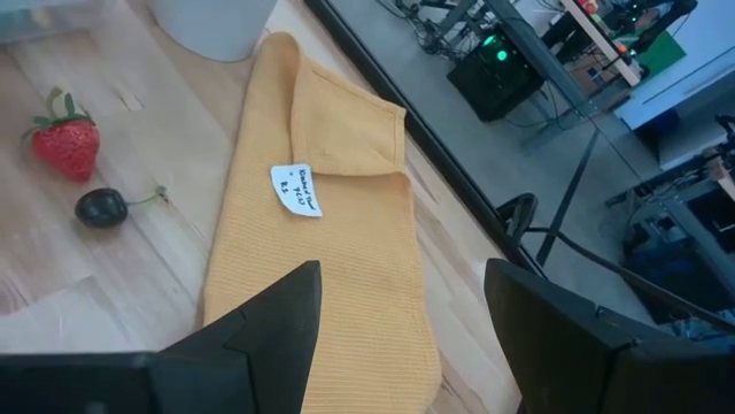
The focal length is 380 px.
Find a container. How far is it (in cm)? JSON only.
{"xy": [75, 18], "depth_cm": 26.8}
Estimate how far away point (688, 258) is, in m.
2.55
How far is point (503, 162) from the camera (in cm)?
264.1
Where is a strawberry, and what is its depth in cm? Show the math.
Pixel: (64, 136)
Edges: (39, 116), (95, 154)
Size in pixels = √((95 − 39)² + (154 − 116)²) = 68 px
Physical size ≈ 3.9 cm
Depth = focal length × physical size / size in pixels = 380 × 3.9 / 68 = 21.8 cm
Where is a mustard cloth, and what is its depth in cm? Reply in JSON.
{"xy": [317, 122], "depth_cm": 35.3}
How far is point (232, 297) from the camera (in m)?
0.23
